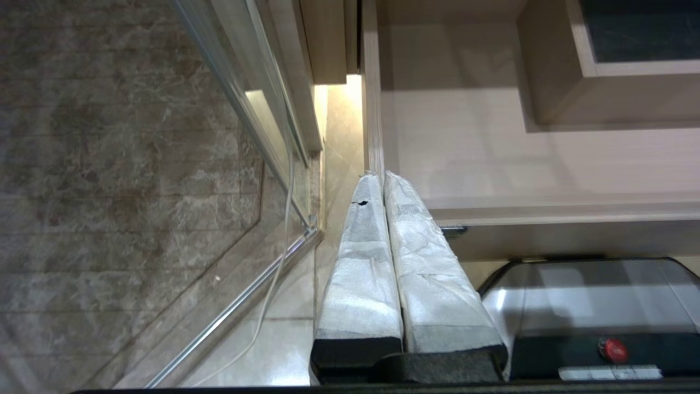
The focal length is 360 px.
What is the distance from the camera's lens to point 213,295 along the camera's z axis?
694 mm

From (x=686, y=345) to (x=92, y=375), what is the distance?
0.944 meters

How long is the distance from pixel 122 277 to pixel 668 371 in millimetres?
899

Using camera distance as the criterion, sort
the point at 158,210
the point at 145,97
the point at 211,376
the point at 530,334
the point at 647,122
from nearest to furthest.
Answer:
the point at 530,334
the point at 647,122
the point at 211,376
the point at 158,210
the point at 145,97

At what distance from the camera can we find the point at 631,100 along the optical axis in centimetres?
48.0

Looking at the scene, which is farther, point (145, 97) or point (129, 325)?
point (145, 97)

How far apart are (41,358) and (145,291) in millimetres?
214

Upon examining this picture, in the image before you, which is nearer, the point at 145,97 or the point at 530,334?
the point at 530,334

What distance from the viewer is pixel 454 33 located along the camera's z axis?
1.947 ft

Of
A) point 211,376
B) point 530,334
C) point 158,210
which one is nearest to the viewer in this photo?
point 530,334

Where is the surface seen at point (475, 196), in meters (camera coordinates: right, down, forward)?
(0.186, -0.013, 0.509)

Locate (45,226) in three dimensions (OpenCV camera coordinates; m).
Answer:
(-0.635, 0.044, 0.751)

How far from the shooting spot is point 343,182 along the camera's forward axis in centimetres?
81.0

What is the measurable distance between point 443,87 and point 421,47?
0.082m

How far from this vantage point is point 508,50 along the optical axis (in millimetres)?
580

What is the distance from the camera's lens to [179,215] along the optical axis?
0.752m

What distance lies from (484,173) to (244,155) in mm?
524

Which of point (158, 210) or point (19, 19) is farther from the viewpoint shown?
point (19, 19)

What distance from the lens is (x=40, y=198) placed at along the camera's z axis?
77.3 cm

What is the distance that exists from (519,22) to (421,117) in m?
0.245

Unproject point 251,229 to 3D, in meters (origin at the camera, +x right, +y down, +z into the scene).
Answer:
(-0.199, 0.050, 0.746)

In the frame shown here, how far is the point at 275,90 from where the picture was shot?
448 millimetres

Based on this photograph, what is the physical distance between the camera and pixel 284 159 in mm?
474
